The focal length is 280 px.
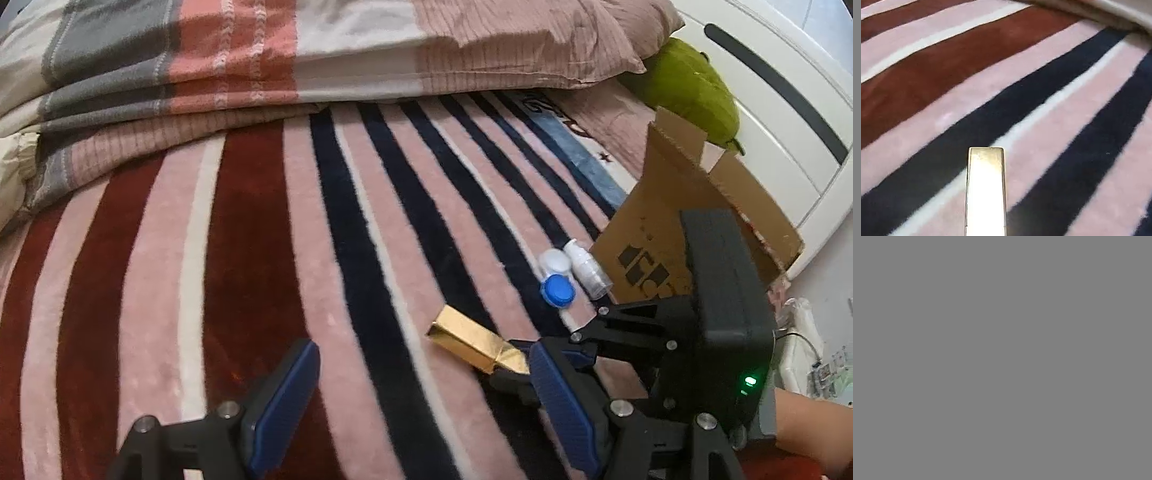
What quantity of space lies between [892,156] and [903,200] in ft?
0.115

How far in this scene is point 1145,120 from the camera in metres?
0.220

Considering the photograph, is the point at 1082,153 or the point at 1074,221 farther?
the point at 1082,153

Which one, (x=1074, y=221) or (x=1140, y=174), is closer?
(x=1074, y=221)

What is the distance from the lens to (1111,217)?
149mm

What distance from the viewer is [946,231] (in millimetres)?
135

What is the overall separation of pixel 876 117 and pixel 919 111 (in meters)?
0.033

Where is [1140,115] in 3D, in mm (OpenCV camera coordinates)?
(116, -7, 224)

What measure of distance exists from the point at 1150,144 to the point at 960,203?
149 mm

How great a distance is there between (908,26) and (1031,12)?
0.544 feet

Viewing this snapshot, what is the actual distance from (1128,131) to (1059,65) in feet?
0.321

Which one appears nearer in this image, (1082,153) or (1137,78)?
(1082,153)

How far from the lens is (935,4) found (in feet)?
1.265

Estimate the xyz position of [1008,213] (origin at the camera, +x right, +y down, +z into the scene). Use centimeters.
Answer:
(0.2, 5.2, 14.7)

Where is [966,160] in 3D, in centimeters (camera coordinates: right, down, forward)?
(-2.5, 2.6, 17.2)

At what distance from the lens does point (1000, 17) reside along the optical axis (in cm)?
35.6

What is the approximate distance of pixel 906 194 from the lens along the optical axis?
149 mm

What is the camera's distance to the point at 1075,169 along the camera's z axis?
0.568 ft

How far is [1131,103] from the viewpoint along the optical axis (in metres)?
0.236

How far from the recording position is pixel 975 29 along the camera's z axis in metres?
0.320

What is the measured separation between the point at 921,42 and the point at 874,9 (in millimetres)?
167

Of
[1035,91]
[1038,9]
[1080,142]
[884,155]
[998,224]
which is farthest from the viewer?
[1038,9]

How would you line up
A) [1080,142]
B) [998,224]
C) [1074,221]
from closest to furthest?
[998,224] < [1074,221] < [1080,142]
